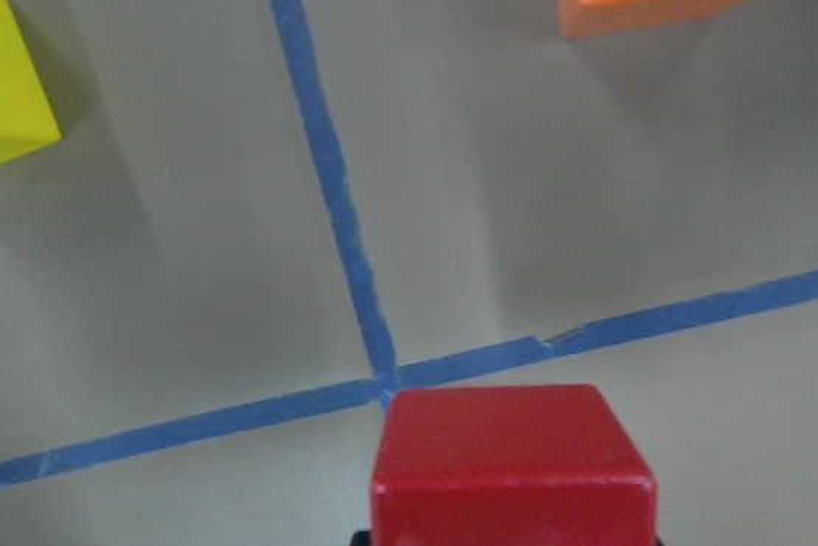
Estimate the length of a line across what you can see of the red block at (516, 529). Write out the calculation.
Actual size ≈ 4.9 cm
Endpoints: (372, 529), (653, 529)
Apparent size = 653 - 372 = 281 px
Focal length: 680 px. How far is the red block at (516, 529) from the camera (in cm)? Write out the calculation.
Depth = focal length · actual size / apparent size = 680 · 4.9 / 281 = 11.9 cm
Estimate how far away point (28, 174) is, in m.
0.233
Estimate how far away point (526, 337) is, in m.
0.236
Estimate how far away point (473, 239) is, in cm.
23.0
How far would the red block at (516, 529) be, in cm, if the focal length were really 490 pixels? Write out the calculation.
Depth = focal length · actual size / apparent size = 490 · 4.9 / 281 = 8.5 cm
